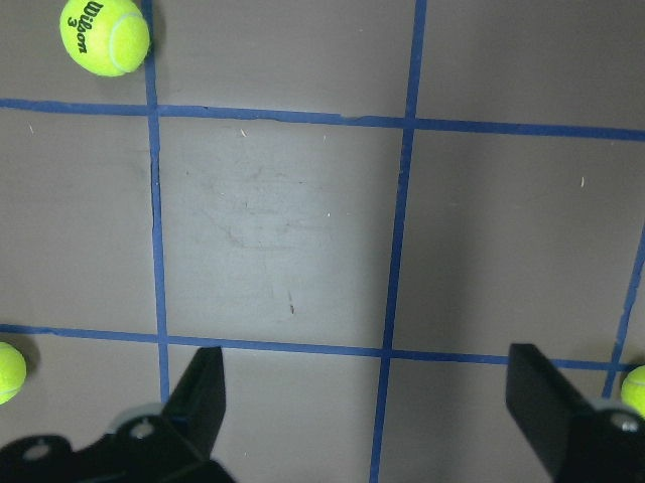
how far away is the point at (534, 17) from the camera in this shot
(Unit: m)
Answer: 0.405 m.
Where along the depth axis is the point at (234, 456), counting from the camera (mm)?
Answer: 543 mm.
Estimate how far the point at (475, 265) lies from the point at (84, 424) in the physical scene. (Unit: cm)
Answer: 46.9 cm.
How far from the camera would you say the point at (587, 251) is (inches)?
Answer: 18.2 in.
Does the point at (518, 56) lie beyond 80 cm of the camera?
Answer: No.
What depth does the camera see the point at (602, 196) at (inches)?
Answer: 17.6 in.
